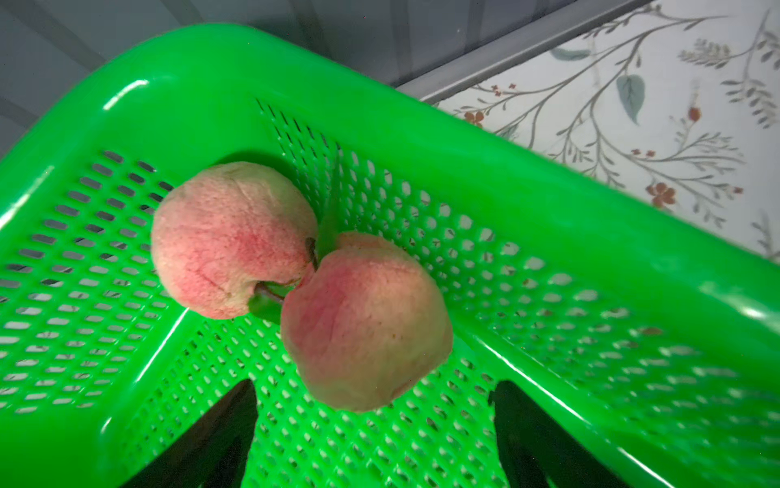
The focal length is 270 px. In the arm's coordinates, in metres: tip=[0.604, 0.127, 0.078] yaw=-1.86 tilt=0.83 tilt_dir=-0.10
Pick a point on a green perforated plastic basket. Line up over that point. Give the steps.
Green perforated plastic basket: pixel (548, 202)
Going straight down, the gripper lands at: (379, 395)
Offset right in the image ≈ 0.051 m
Offset up in the image ≈ 0.047 m
Image right, in the arm's axes = (cos(yaw), sin(yaw)) = (cos(-1.86), sin(-1.86)) = (-0.285, -0.958)
Image up, in the arm's axes = (-sin(yaw), cos(yaw)) = (0.958, -0.285)
Move = offset right × image right + offset up × image up = 0.051 × (-0.285, -0.958) + 0.047 × (0.958, -0.285) = (0.030, -0.062) m
Target = tip + move = (0.604, 0.127) + (0.030, -0.062) = (0.634, 0.065) m
Length of the move = √(0.030² + (-0.062)²) = 0.069 m
Lined up to begin with (within 0.02 m)? 0.069 ≥ 0.02, so no
